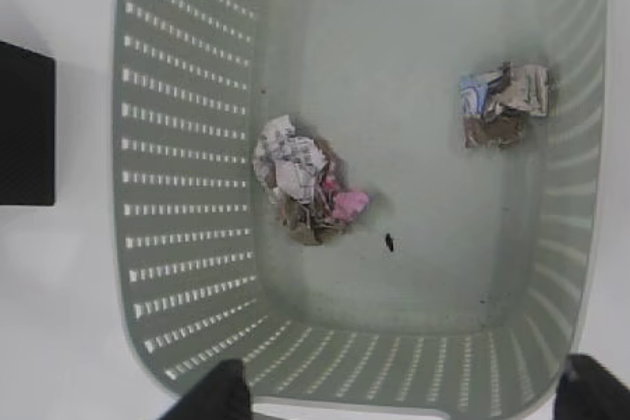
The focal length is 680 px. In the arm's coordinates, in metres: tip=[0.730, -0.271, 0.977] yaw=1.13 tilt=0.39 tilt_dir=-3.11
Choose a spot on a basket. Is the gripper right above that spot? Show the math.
Basket: at (180, 204)
Where the gripper would land: (467, 259)
Gap right in the picture ≈ -0.106 m
Gap up in the picture ≈ 0.026 m
Picture right, in the arm's axes = (cos(yaw), sin(yaw)) = (cos(1.13), sin(1.13)) = (0.427, 0.904)
Picture up, in the arm's axes = (-sin(yaw), cos(yaw)) = (-0.904, 0.427)
Move = gap right · picture right + gap up · picture up = -0.106 · (0.427, 0.904) + 0.026 · (-0.904, 0.427) = (-0.069, -0.085) m
Goal = tip + move = (0.730, -0.271) + (-0.069, -0.085) = (0.661, -0.356) m
Length of the move = √((-0.069)² + (-0.085)²) = 0.109 m
Lined up (within 0.02 m)? 0.109 ≥ 0.02, so no
